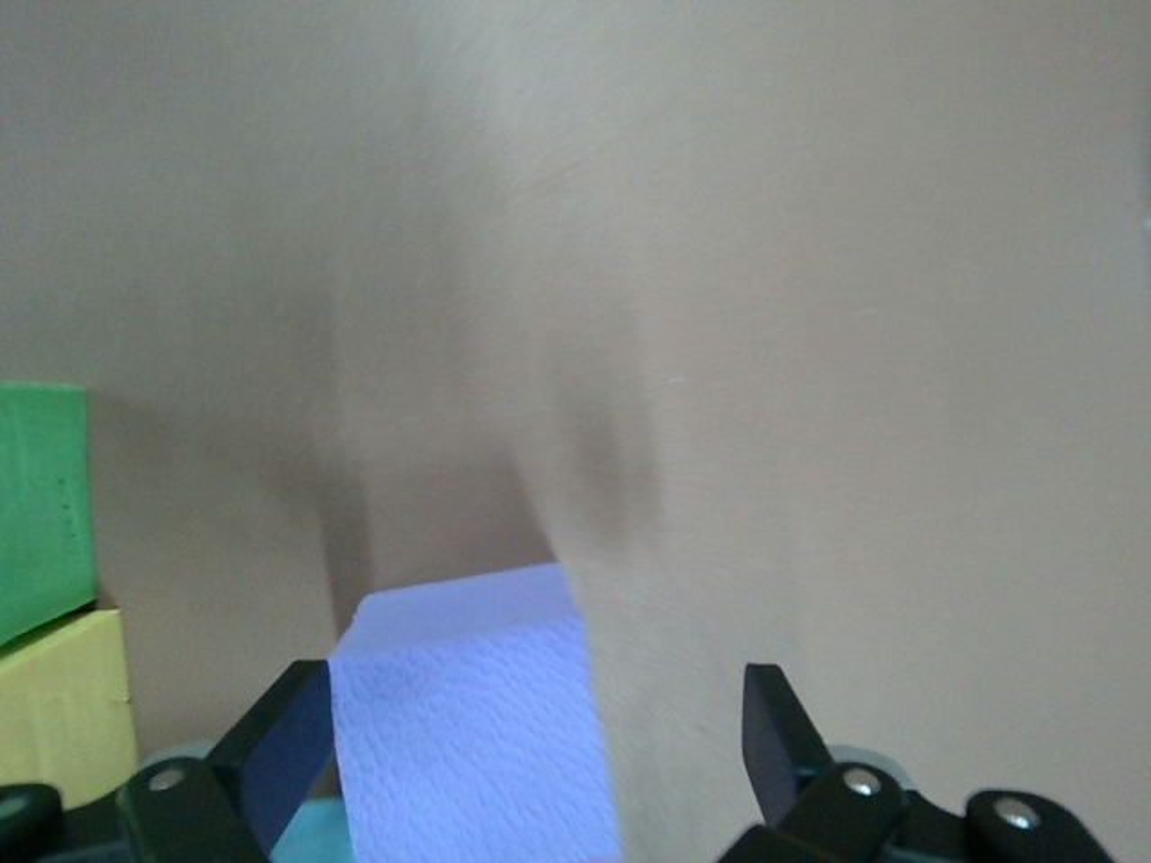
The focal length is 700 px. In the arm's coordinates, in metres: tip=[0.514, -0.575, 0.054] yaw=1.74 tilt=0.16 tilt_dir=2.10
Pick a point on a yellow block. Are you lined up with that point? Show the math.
Yellow block: at (63, 709)
Where the gripper would land: (537, 702)
Error right in the image ≈ -0.118 m
Error up in the image ≈ -0.004 m
Image right, in the arm's axes = (cos(yaw), sin(yaw)) = (cos(1.74), sin(1.74)) = (-0.168, 0.986)
Image up, in the arm's axes = (-sin(yaw), cos(yaw)) = (-0.986, -0.168)
Move = error right × image right + error up × image up = -0.118 × (-0.168, 0.986) + (-0.004) × (-0.986, -0.168) = (0.024, -0.116) m
Target = tip + move = (0.514, -0.575) + (0.024, -0.116) = (0.538, -0.691) m
Length of the move = √(0.024² + (-0.116)²) = 0.118 m
Lined up (within 0.02 m)? 0.118 ≥ 0.02, so no
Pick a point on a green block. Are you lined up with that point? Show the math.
Green block: at (38, 515)
Where the gripper would land: (537, 702)
Error right in the image ≈ -0.125 m
Error up in the image ≈ 0.045 m
Image right, in the arm's axes = (cos(yaw), sin(yaw)) = (cos(1.74), sin(1.74)) = (-0.168, 0.986)
Image up, in the arm's axes = (-sin(yaw), cos(yaw)) = (-0.986, -0.168)
Move = error right × image right + error up × image up = -0.125 × (-0.168, 0.986) + 0.045 × (-0.986, -0.168) = (-0.023, -0.131) m
Target = tip + move = (0.514, -0.575) + (-0.023, -0.131) = (0.491, -0.706) m
Length of the move = √((-0.023)² + (-0.131)²) = 0.133 m
Lined up (within 0.02 m)? 0.133 ≥ 0.02, so no
